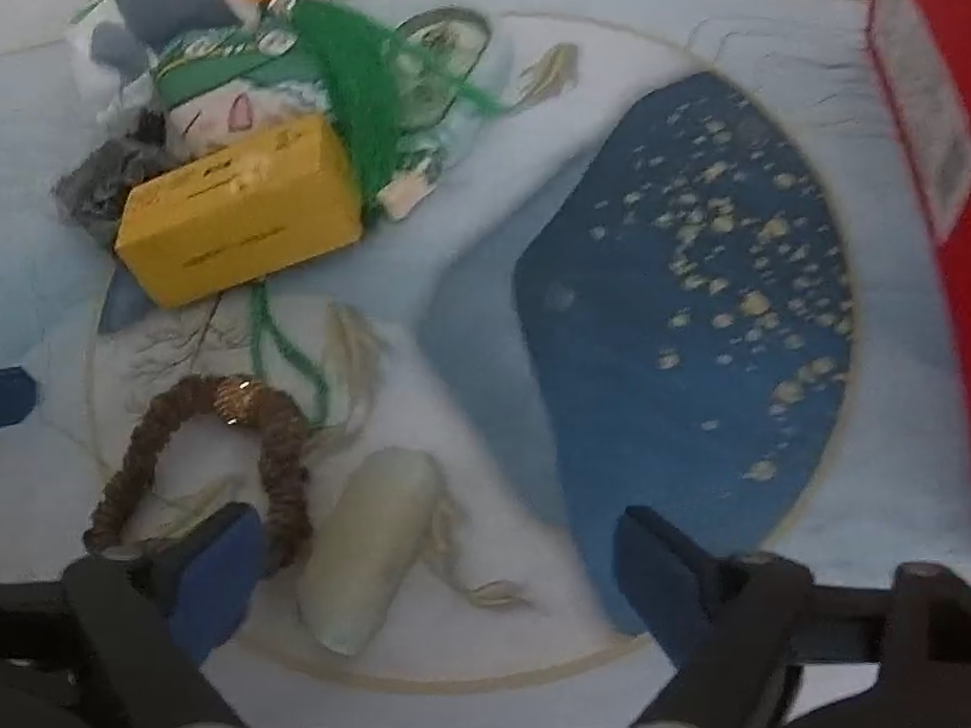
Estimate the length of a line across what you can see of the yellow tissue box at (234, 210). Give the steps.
Physical size ~ 4.3 cm
Edge pixels: (213, 153), (259, 277)
Size in pixels = sqrt((259 - 213)**2 + (277 - 153)**2) = 132 px
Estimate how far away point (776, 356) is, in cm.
20.3
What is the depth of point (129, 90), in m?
0.298
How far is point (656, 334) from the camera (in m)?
0.215
